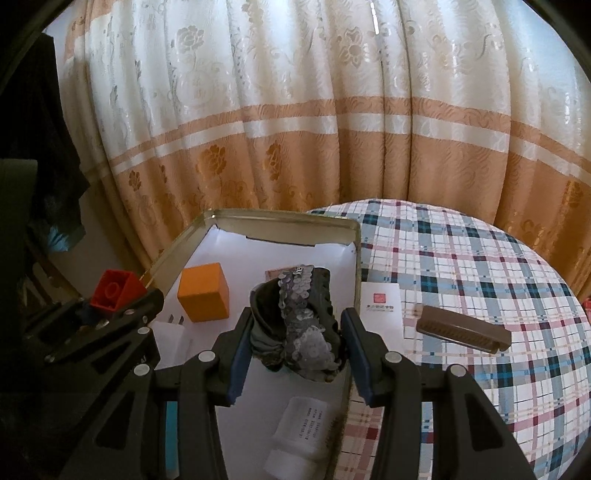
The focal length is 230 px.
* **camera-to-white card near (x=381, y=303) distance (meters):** 0.184
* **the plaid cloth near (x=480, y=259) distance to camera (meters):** 0.230
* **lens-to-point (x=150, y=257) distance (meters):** 0.853
